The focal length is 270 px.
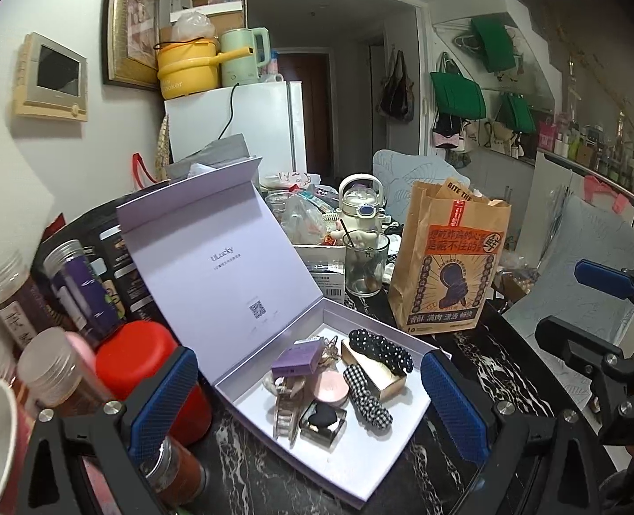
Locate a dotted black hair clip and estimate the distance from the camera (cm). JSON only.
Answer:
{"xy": [381, 352], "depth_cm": 33.3}

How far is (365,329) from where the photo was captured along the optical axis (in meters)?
0.367

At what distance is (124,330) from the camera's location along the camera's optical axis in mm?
237

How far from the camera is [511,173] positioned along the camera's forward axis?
5.711 feet

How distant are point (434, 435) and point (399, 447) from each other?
51mm

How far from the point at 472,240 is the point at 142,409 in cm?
40.0

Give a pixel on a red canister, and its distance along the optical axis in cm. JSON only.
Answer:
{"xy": [144, 370], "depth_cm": 20.2}

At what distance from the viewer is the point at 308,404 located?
12.31 inches

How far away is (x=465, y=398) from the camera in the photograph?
0.071 metres

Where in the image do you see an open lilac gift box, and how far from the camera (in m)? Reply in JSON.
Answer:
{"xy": [366, 472], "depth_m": 0.239}

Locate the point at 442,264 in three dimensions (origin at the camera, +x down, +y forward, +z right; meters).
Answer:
(0.009, 0.362, 0.181)

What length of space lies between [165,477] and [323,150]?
4.063 m

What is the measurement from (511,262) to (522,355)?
4.542 feet

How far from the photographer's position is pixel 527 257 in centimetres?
141.7

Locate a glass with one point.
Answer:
(366, 263)

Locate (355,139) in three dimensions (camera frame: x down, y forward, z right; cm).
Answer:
(-153.7, 328.8, 51.4)

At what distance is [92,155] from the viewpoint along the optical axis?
424mm

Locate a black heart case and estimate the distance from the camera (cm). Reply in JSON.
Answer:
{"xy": [324, 421], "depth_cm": 27.2}

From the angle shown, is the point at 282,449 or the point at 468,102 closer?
the point at 282,449

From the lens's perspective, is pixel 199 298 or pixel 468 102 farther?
pixel 468 102

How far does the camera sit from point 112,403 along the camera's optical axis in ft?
0.195

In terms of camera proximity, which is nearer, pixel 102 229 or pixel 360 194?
pixel 102 229

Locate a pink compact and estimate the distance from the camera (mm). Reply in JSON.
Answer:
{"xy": [331, 390], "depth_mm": 322}
